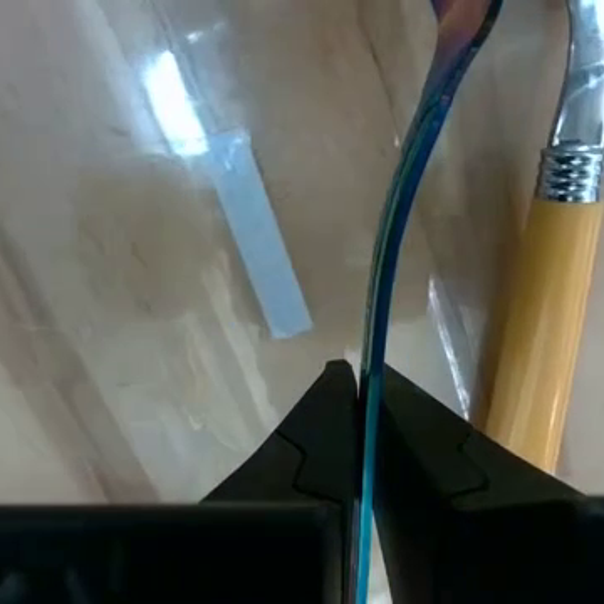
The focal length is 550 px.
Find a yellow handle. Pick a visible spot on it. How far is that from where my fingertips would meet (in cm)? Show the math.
Where the fingertips would meet: at (368, 392), depth ~ 10.9 cm
Yellow handle: at (556, 260), depth ~ 10.5 cm
Ahead = object depth - fingertip depth = 10.5 - 10.9 = -0.4 cm
Right of the fingertips ~ 3.6 cm
Down from the fingertips ~ -2.6 cm
Straight-line distance = sqrt(ahead**2 + right**2 + down**2) = sqrt((-0.4)**2 + 3.6**2 + (-2.6)**2) = 4.5 cm
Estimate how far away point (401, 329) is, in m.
0.121
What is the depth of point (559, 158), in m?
0.100
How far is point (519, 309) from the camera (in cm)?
11.1
